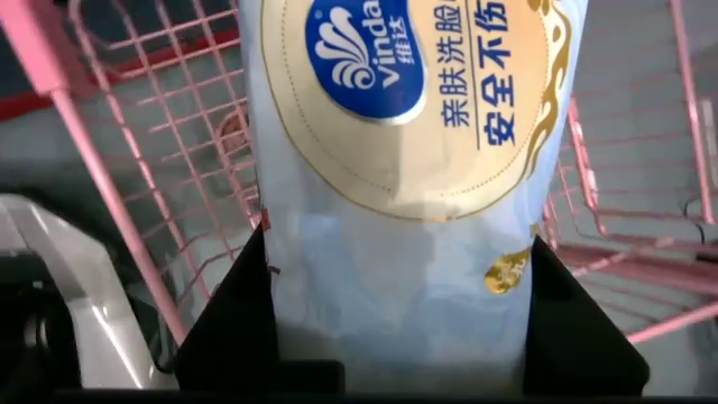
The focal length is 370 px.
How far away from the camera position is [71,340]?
25.30 inches

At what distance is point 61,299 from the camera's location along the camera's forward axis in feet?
2.059

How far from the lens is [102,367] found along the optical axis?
0.647 m

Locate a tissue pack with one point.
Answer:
(405, 168)

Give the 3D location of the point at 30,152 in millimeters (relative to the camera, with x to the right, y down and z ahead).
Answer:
(-646, -106, 722)

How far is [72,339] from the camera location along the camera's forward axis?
2.107 feet

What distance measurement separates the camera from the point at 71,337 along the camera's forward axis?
64.1 centimetres

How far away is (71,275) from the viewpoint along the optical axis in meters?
0.618

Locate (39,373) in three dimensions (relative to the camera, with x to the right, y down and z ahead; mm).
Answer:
(-550, 291, 636)

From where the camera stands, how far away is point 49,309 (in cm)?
62.9

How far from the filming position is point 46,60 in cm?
16.3
